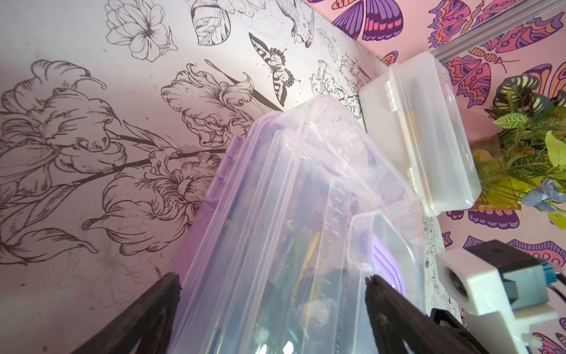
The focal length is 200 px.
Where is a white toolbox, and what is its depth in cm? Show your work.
Position in the image: (429, 138)
Opposite edges: (396, 64), (440, 213)
Size in pixels = sqrt((440 - 396)^2 + (213 - 64)^2) = 155 px
Physical size ≈ 25.6 cm
Depth = focal length * physical size / size in pixels = 200 * 25.6 / 155 = 33.0 cm
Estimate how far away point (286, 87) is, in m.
0.286
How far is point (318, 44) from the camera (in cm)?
36.4
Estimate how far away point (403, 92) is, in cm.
35.4
